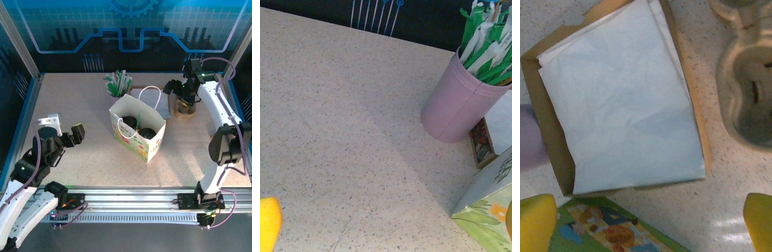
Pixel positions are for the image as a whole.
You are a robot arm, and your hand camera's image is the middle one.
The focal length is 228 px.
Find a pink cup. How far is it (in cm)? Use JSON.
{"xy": [460, 107], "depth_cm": 37.2}
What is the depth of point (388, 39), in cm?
60.4
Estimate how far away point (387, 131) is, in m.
0.428
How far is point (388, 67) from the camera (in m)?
0.537
